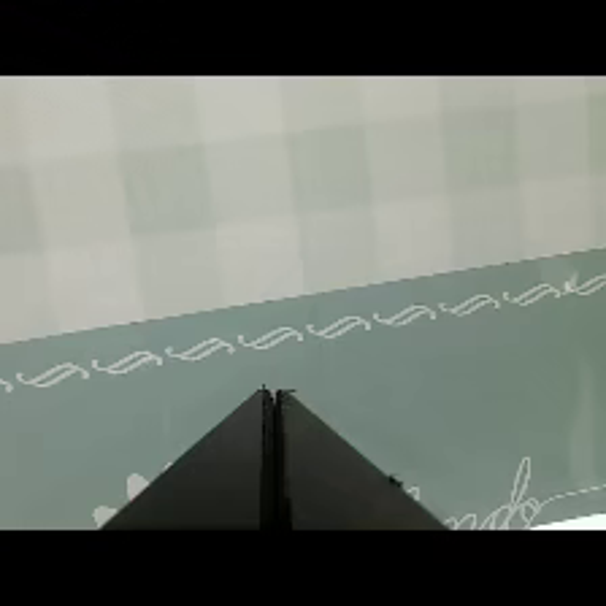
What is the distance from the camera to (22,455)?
0.30m

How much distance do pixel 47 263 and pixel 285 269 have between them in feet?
0.36

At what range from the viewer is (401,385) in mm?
334

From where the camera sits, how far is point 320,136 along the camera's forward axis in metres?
0.31

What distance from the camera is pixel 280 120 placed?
0.30m

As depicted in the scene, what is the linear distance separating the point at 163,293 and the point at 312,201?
8.4cm

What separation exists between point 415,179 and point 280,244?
75mm

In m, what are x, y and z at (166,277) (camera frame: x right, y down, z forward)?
(-0.055, -0.017, 0.307)

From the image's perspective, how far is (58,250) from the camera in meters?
0.30

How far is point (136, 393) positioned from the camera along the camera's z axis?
31.1cm

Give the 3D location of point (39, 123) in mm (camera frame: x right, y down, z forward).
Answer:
(-107, -84, 287)

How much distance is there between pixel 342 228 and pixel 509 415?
0.14m

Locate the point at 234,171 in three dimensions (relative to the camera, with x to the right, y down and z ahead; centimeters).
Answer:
(-2.3, -6.7, 30.5)

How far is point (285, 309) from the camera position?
0.32 m

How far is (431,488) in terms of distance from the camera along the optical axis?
344 millimetres

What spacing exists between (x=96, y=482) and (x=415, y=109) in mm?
238

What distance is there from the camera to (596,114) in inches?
13.08

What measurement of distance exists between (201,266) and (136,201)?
42mm
